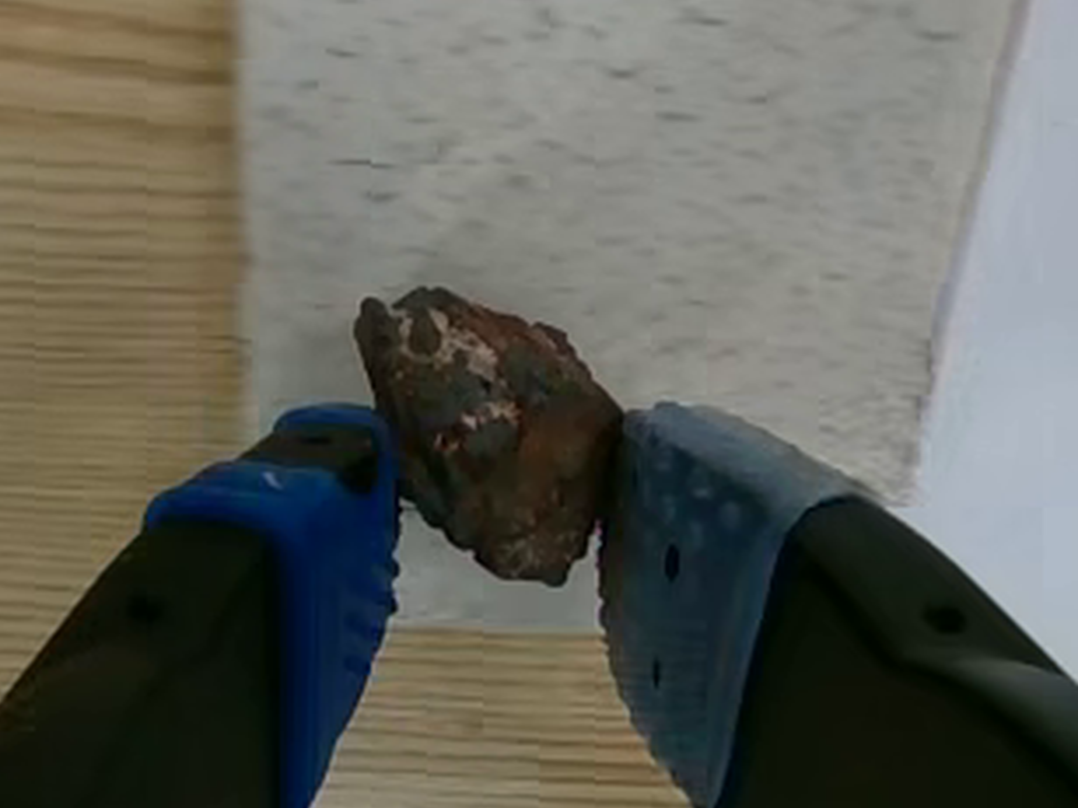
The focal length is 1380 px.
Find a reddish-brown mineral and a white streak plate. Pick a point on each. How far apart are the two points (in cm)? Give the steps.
Reddish-brown mineral: pixel (484, 428), depth: about 12.7 cm
White streak plate: pixel (652, 33), depth: about 10.7 cm
Gap across the image: about 3.2 cm
Depth gap = 12.7 - 10.7 = 2.0 cm
Straight-line distance = sqrt(gap across the image^2 + depth gap^2) = sqrt(3.2^2 + 2.0^2) = 3.8 cm
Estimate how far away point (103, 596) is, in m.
0.10
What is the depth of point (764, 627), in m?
0.11
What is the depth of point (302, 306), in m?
0.12
